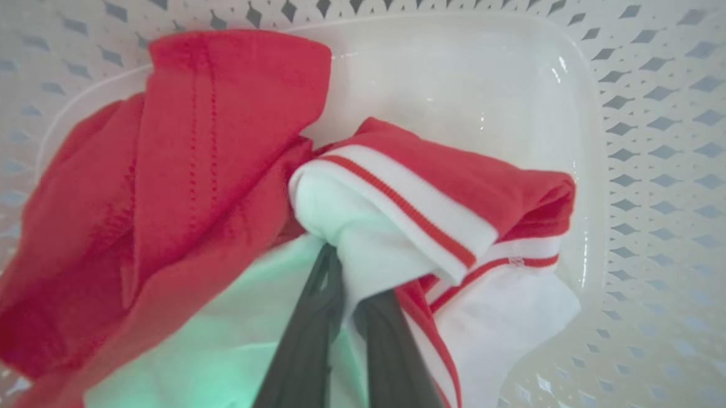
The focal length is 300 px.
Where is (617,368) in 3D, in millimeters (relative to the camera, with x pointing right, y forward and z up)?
(109, 128, -71)

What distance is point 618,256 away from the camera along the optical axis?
0.420ft

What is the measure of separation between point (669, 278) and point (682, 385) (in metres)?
0.041

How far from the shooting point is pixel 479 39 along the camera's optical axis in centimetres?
11.5

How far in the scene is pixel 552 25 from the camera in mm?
108

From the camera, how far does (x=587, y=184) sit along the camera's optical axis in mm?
127

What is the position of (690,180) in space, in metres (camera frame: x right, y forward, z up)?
(0.112, 0.101, 0.008)

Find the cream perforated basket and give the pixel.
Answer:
(643, 104)

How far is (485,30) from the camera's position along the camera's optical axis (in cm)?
11.3

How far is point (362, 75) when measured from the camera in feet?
0.386

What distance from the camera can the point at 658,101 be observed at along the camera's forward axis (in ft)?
0.329

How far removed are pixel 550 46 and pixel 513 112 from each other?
27mm

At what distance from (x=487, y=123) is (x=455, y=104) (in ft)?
0.052

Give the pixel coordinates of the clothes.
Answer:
(209, 166)

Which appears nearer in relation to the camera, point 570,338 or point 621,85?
point 621,85

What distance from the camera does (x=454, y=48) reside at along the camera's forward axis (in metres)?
0.116
